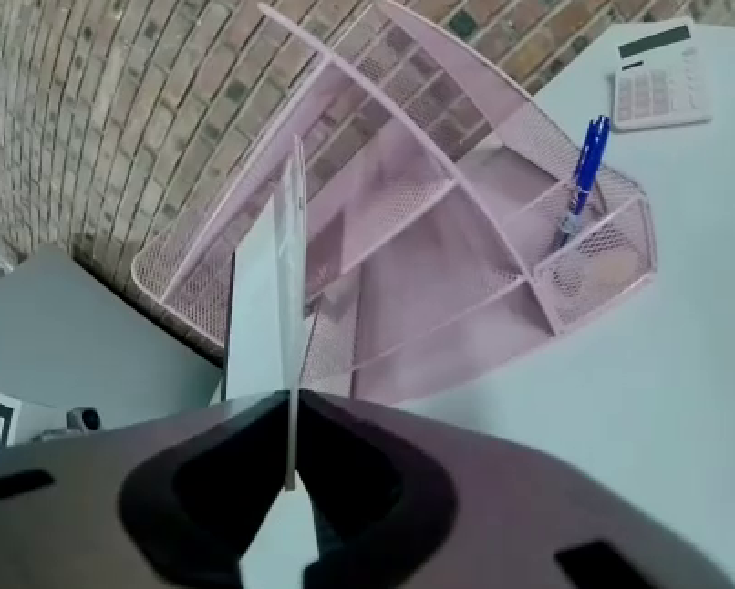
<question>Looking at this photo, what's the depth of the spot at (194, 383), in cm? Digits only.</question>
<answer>79.8</answer>
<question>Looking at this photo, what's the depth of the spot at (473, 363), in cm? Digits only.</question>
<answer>24.8</answer>
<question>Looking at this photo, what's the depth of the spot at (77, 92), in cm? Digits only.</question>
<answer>30.8</answer>
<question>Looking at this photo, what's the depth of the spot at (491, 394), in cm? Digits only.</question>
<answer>22.6</answer>
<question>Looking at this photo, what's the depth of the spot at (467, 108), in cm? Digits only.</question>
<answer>41.3</answer>
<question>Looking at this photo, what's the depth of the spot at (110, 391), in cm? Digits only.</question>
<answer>56.4</answer>
